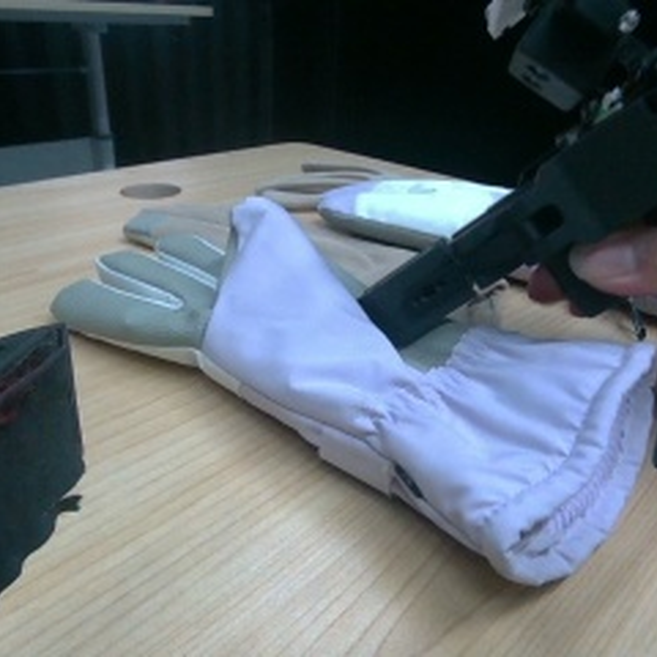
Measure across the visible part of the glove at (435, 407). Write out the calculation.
True span ≈ 23.8 cm
Endpoints: (100, 280), (634, 483)
Span in pixels = √((634 − 100)² + (483 − 280)²) = 571 px
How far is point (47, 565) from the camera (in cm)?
16.0
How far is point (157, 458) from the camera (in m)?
0.200
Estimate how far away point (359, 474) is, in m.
0.188
